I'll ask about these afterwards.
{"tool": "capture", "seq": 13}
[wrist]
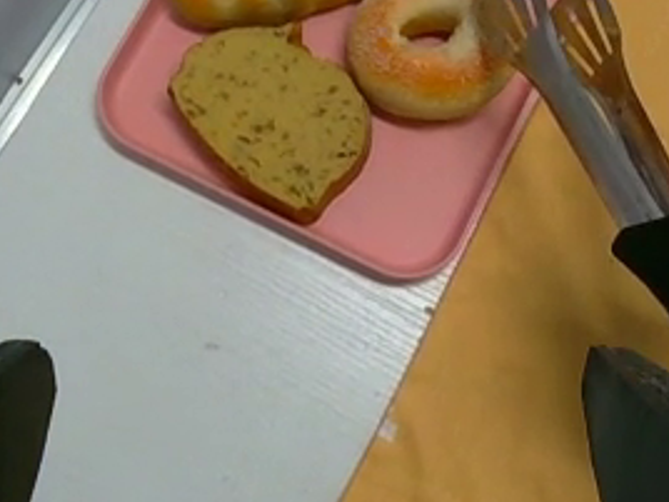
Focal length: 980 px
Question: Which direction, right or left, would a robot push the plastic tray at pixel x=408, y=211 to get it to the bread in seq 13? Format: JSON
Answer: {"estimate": "left"}

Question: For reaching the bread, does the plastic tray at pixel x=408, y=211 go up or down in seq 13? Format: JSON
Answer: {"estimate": "up"}

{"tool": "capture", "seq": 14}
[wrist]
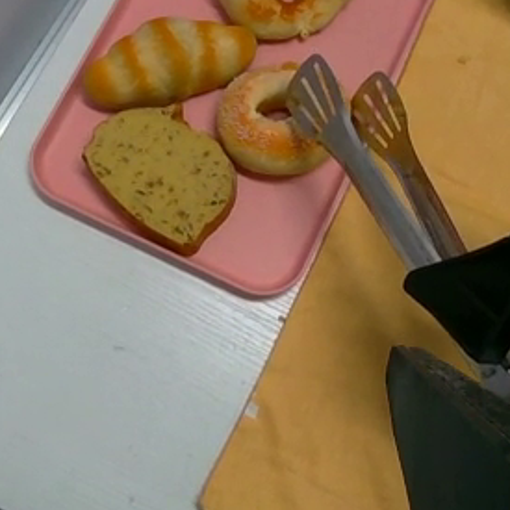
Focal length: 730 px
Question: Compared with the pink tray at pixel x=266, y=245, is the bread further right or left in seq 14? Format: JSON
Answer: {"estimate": "left"}

